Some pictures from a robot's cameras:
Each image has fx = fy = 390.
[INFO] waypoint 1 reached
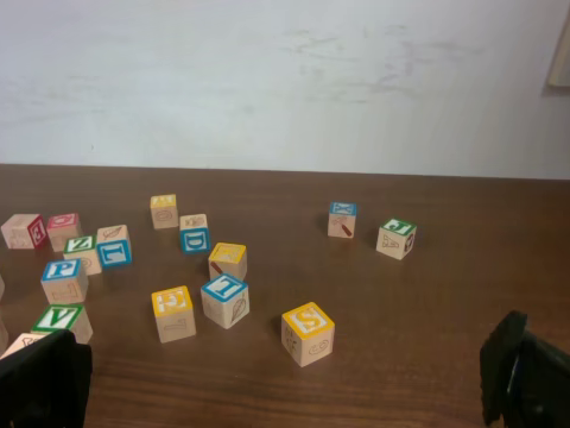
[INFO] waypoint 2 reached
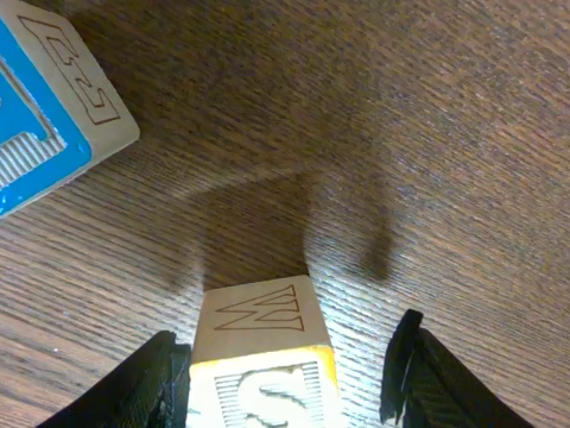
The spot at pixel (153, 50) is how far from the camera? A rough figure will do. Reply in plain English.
From the lens, the spot at pixel (153, 50) is about 92 mm away.

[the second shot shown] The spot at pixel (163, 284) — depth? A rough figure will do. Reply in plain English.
Seen from the camera, the spot at pixel (163, 284) lies at a depth of 111 mm.

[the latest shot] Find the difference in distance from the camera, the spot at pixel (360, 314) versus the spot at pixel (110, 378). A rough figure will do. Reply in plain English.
The distance from the camera to the spot at pixel (360, 314) exceeds that to the spot at pixel (110, 378) by 56 mm.

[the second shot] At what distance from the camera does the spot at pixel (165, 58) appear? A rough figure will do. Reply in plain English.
The camera is separated from the spot at pixel (165, 58) by 92 mm.

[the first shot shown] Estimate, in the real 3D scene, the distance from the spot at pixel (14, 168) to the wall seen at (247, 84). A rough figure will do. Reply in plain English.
From the spot at pixel (14, 168) to the wall seen at (247, 84) it is 432 mm.

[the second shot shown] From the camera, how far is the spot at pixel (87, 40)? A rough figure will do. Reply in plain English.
The spot at pixel (87, 40) is at a depth of 89 mm.

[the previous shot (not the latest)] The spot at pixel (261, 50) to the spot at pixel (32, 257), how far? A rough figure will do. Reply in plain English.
Measured in 3D, the distance from the spot at pixel (261, 50) to the spot at pixel (32, 257) is 404 mm.

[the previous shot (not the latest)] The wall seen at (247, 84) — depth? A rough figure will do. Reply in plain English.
In camera coordinates, the wall seen at (247, 84) has a depth of 580 mm.

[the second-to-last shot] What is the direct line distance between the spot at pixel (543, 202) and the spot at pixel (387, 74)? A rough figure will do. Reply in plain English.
The direct distance between the spot at pixel (543, 202) and the spot at pixel (387, 74) works out to 288 mm.

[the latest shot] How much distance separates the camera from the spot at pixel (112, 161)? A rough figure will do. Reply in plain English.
The depth of the spot at pixel (112, 161) is 98 mm.

